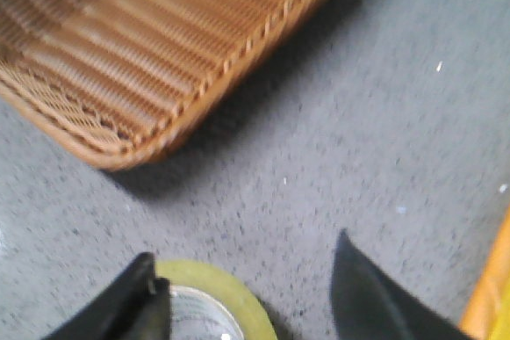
Input: Give the horizontal offset in the image from the fingertips to the yellow tape at (x=201, y=277). Use mm.
Output: Just about 23 mm to the left.
Input: how much further forward from the jaw tips to the yellow tape at (x=201, y=277)
Use mm.
Output: I'd say 88 mm.
